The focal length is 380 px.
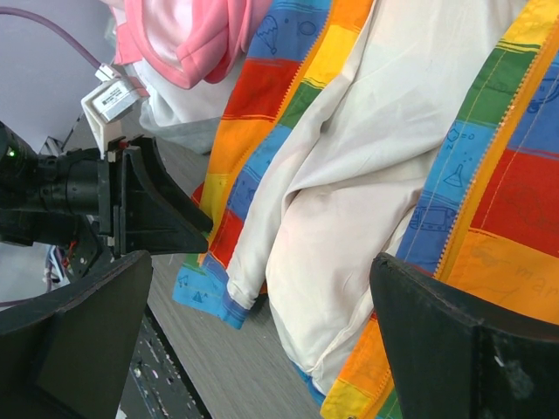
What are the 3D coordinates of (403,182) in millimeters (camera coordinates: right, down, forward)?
(87, -19, 268)

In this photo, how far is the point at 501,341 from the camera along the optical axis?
0.225 feet

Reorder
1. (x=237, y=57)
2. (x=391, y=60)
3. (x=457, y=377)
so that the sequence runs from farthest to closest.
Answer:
(x=237, y=57) > (x=391, y=60) > (x=457, y=377)

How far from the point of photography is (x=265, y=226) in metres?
0.339

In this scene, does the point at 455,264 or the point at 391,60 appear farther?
the point at 391,60

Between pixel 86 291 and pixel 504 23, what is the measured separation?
0.297 metres

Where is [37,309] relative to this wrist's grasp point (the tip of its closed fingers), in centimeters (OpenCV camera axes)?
(-4.7, 0.3, -6.4)

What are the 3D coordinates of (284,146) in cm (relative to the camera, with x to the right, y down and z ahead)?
(0.4, -5.8, 34.6)

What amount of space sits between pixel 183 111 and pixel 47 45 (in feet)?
1.499

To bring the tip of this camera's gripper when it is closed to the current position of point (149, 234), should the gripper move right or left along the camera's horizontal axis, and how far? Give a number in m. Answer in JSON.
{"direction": "left", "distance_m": 0.115}

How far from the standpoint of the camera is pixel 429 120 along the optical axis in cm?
27.0

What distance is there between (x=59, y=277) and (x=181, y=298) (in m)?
0.349

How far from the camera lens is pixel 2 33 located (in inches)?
26.95

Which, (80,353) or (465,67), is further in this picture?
(465,67)

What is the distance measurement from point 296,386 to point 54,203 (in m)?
0.283

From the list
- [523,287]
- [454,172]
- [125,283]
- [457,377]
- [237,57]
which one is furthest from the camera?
[237,57]

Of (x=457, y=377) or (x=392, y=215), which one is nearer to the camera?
(x=457, y=377)

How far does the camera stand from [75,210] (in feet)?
1.154

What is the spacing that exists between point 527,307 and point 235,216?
0.251 meters

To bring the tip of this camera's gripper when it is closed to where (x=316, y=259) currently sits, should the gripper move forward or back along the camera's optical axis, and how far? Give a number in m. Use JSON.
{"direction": "forward", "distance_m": 0.142}

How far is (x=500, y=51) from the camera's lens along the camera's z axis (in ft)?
0.796

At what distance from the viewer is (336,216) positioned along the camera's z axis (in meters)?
0.288

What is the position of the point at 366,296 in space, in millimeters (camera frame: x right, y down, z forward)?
(65, 65, 283)

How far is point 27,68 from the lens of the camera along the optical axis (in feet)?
2.420

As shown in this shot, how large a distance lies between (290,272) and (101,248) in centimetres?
40.5

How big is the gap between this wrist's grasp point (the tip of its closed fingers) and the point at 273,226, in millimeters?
188

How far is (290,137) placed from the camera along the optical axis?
13.62 inches
